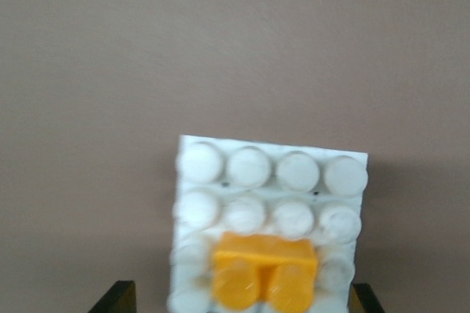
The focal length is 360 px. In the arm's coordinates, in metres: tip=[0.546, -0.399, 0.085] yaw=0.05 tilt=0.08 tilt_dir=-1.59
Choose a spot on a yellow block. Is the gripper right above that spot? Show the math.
Yellow block: at (265, 273)
Spot straight below the gripper: (252, 228)
Error right in the image ≈ 0.008 m
Error up in the image ≈ -0.019 m
Image right, in the arm's axes = (cos(yaw), sin(yaw)) = (cos(0.05), sin(0.05)) = (0.999, 0.050)
Image up, in the arm's axes = (-sin(yaw), cos(yaw)) = (-0.050, 0.999)
Move = error right × image right + error up × image up = 0.008 × (0.999, 0.050) + (-0.019) × (-0.050, 0.999) = (0.009, -0.019) m
Target = tip + move = (0.546, -0.399) + (0.009, -0.019) = (0.555, -0.418) m
Distance to move = √(0.009² + (-0.019)²) = 0.021 m
Lined up (within 0.02 m)? 0.021 ≥ 0.02, so no
